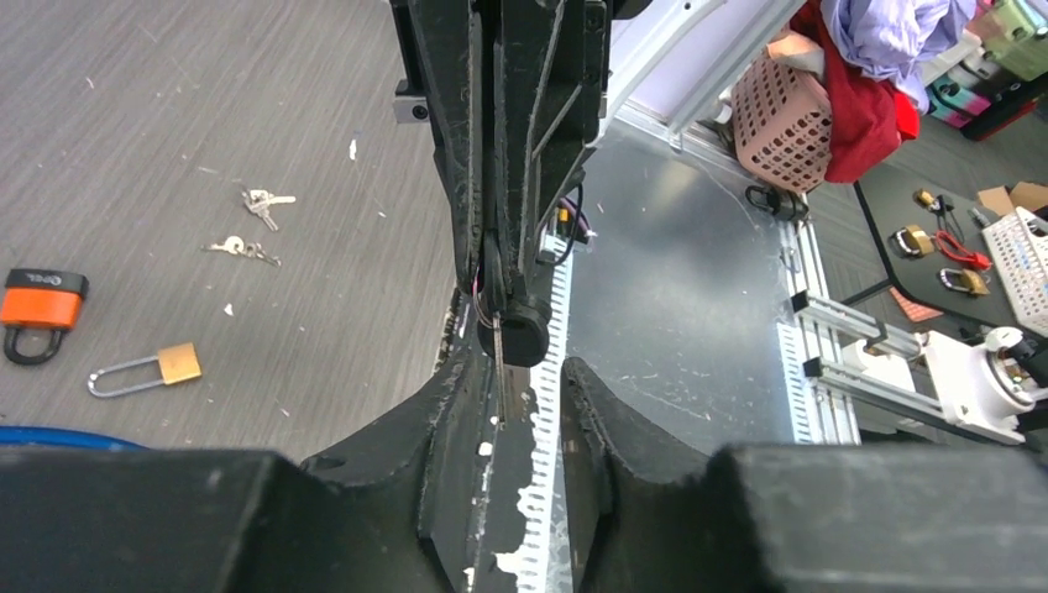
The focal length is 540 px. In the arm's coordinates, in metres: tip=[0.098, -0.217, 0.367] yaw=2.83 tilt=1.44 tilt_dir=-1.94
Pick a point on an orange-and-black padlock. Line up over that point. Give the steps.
Orange-and-black padlock: pixel (45, 295)
Going straight down, the gripper lands at: (351, 536)
Gap right in the picture ≈ -0.255 m
Gap up in the picture ≈ 0.149 m
Picture right, in the arm's axes = (cos(yaw), sin(yaw)) = (cos(2.83), sin(2.83)) = (-0.952, 0.307)
Picture up, in the arm's axes = (-sin(yaw), cos(yaw)) = (-0.307, -0.952)
Move = gap right * picture right + gap up * picture up = -0.255 * (-0.952, 0.307) + 0.149 * (-0.307, -0.952) = (0.197, -0.220) m
Goal = tip + move = (0.098, -0.217) + (0.197, -0.220) = (0.295, -0.437) m
Length of the move = sqrt(0.197^2 + (-0.220)^2) = 0.295 m
Lined up already (within 0.02 m)? 0.295 >= 0.02, so no
